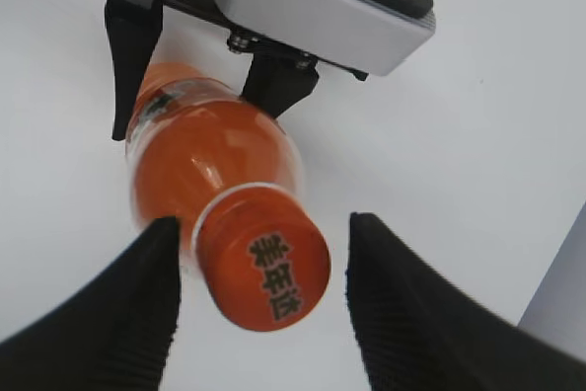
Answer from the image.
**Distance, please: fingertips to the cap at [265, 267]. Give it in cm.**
1.0 centimetres.

